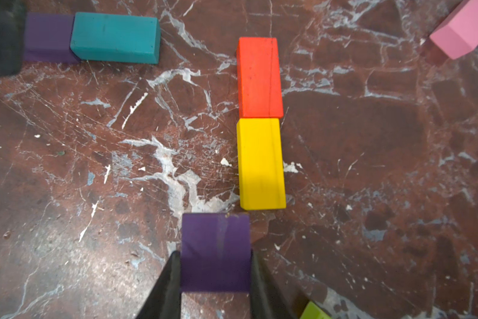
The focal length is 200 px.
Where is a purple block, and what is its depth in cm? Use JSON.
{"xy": [215, 235], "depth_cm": 8.8}
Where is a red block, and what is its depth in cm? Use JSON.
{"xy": [257, 50], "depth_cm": 15.3}
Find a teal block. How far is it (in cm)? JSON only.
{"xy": [108, 37], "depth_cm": 14.8}
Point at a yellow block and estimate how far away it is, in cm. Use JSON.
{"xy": [261, 174], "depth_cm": 13.8}
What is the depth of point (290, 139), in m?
0.159
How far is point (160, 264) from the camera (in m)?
0.139
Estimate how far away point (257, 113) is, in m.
0.145
